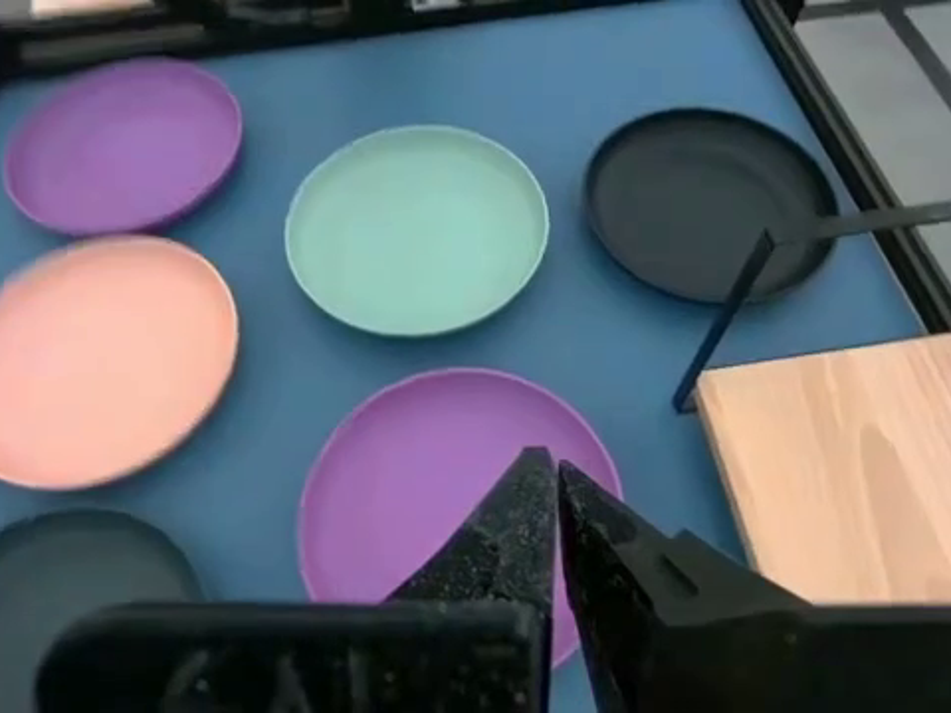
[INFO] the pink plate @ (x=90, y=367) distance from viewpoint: 45.0 centimeters
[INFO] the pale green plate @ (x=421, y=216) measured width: 19.6 centimeters
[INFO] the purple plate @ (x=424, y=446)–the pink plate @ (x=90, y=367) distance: 24.7 centimeters
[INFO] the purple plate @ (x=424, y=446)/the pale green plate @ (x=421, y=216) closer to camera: The purple plate
